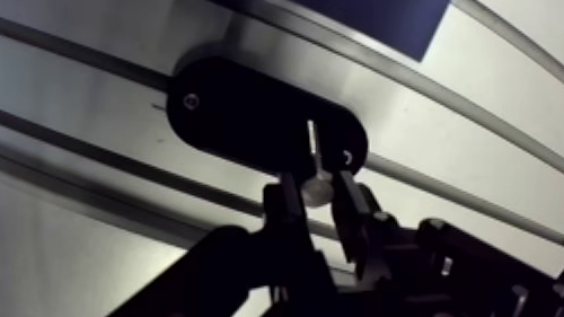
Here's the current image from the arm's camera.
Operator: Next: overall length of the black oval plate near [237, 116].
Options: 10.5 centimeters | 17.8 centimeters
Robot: 10.5 centimeters
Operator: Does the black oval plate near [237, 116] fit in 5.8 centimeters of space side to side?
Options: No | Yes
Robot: Yes
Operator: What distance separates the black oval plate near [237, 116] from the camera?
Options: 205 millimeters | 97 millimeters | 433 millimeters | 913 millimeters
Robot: 205 millimeters
